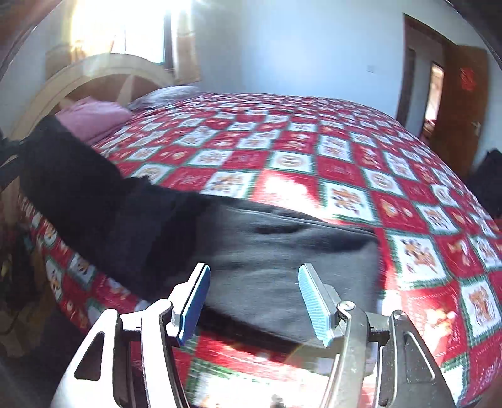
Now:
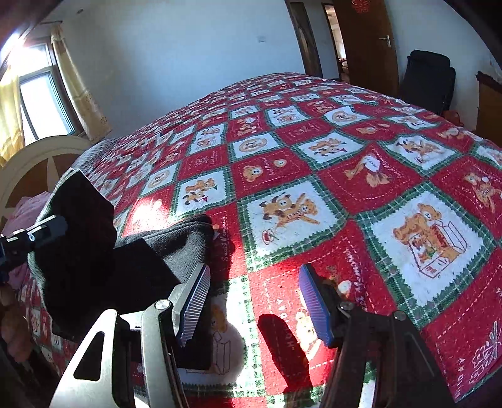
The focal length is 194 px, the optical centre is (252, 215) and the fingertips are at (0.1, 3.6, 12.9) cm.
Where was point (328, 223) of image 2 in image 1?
[441, 275]
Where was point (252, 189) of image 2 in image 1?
[393, 225]
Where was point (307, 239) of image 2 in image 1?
[431, 280]
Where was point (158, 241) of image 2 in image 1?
[337, 233]
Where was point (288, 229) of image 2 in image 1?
[421, 268]
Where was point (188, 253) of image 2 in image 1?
[366, 258]
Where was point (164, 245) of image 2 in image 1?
[340, 241]
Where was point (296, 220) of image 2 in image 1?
[425, 264]
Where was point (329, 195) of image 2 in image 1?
[441, 258]
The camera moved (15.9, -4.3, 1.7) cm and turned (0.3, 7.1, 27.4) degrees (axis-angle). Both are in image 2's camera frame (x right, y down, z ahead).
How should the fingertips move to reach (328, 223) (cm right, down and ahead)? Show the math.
Same point in image 1: (441, 275)
Lens distortion: too large to triangulate
Estimated depth: about 15.2 cm
Right of the camera: about 6.3 cm
Down from the camera: about 0.7 cm
From the fingertips = (right, down, depth) - fingertips = (6.3, 0.7, 15.2) - (0.1, 3.6, 12.9) = (6.2, -2.9, 2.3) cm
Would the fingertips close on that exact spot? no
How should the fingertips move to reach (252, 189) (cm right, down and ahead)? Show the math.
Same point in image 1: (393, 225)
Lens distortion: too large to triangulate
Estimated depth: about 23.1 cm
Right of the camera = (x - centre x) * depth / focal length = (252 - 252) * 23.1 / 194 = 0.0 cm
Down from the camera = (y - centre y) * depth / focal length = (189 - 215) * 23.1 / 194 = -3.1 cm
From the fingertips = (right, down, depth) - fingertips = (0.0, -3.1, 23.1) - (0.1, 3.6, 12.9) = (-0.1, -6.7, 10.2) cm
Would the fingertips close on that exact spot? no
